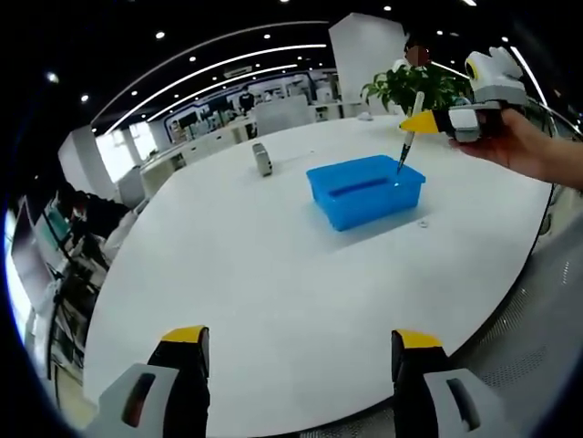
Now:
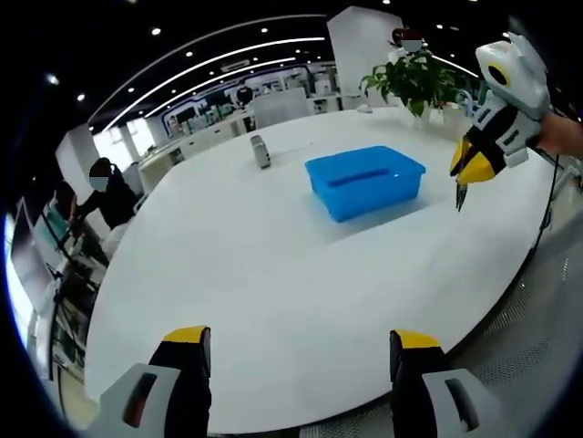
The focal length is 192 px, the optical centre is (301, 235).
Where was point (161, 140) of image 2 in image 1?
[163, 144]
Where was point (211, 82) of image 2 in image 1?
[214, 88]
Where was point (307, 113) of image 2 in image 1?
[308, 121]
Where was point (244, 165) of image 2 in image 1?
[246, 173]
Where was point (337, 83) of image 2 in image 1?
[338, 90]
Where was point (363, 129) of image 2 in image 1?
[363, 137]
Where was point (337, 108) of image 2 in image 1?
[338, 115]
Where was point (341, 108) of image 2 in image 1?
[342, 115]
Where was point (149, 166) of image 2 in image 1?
[151, 170]
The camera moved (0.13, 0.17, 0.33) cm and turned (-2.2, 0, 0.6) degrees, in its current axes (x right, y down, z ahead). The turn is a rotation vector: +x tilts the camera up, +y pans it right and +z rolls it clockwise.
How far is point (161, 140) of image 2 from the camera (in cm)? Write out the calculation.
Match in image 1: (163, 144)
Lens distortion: too large to triangulate
Estimated depth ≈ 356.6 cm
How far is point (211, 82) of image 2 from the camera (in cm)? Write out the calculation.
Match in image 1: (214, 88)
Lens distortion: too large to triangulate
Estimated depth ≈ 318.4 cm
